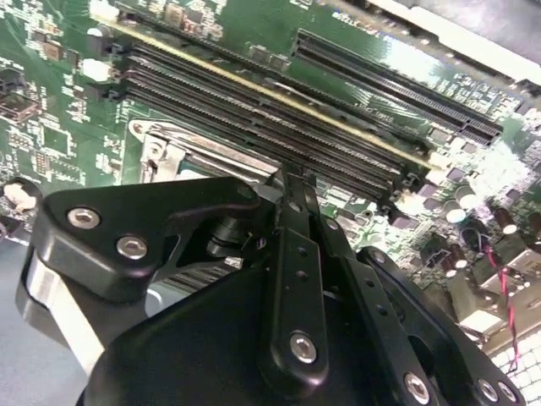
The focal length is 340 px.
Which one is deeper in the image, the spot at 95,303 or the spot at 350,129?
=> the spot at 350,129
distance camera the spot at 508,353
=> 16.3 cm
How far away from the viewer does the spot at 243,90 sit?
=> 14.6 cm
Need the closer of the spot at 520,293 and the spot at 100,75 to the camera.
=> the spot at 100,75
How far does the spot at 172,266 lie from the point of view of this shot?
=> 9.4 cm
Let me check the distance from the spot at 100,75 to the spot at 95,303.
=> 10.8 cm
